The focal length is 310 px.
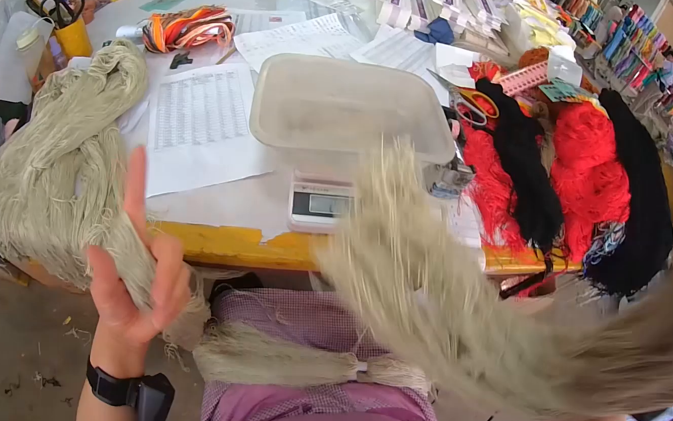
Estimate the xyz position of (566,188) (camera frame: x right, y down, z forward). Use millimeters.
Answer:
(453, -43, 491)

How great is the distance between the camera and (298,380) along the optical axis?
1.444ft

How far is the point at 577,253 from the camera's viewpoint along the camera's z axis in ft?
1.60

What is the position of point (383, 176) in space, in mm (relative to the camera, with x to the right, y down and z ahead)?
(47, -34, 311)

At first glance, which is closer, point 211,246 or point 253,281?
point 211,246

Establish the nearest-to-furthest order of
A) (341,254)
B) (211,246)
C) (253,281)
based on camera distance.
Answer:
(341,254) < (211,246) < (253,281)

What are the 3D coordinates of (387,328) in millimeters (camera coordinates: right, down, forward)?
(46, 105, 262)

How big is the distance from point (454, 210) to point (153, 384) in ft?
1.59

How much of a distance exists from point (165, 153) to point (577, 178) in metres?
0.75

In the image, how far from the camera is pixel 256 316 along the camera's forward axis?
552mm

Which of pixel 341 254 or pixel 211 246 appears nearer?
pixel 341 254

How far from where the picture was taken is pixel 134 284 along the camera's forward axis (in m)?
0.21

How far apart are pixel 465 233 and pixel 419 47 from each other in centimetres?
55.4

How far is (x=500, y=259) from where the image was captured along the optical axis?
45.9 centimetres

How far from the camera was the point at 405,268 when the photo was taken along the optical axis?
0.28 metres

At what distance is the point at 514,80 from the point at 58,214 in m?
1.00

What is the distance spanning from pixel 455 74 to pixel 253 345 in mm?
745

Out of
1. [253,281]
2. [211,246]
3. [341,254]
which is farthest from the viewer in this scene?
[253,281]

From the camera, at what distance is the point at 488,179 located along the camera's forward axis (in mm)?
536

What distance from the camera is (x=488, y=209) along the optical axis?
502 mm

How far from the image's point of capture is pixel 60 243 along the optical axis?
32.2 cm

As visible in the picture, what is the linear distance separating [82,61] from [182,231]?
54.7 centimetres
